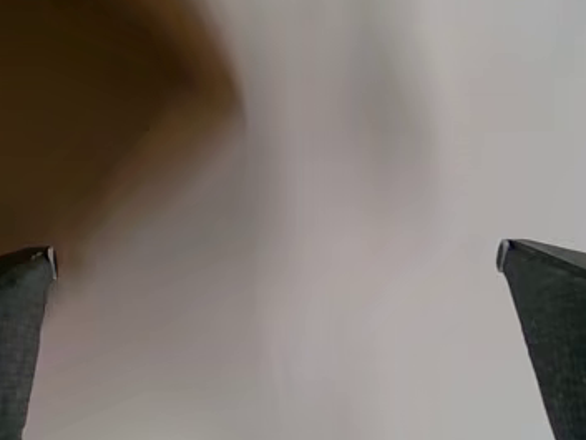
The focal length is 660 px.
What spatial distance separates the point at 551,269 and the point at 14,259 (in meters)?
0.074

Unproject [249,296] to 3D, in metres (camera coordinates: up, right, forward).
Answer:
(-0.015, -0.009, 0.129)

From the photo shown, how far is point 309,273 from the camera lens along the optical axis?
0.133 meters

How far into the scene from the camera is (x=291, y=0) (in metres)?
0.142

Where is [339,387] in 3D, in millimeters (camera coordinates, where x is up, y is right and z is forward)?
(-32, 9, 129)

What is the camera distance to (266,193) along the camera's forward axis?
133 millimetres

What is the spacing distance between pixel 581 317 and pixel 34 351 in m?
0.072

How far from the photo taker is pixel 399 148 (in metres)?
0.141

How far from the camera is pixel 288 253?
0.132 metres

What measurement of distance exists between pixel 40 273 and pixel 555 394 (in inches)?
2.84

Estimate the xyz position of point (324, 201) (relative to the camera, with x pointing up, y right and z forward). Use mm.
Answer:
(4, 6, 136)

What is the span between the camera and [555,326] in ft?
0.288

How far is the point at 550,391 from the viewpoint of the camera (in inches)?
3.50

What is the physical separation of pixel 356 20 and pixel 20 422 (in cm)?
10.6

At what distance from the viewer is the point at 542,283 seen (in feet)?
0.303

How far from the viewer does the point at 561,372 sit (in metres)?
0.085

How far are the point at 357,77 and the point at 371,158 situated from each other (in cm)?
1.8
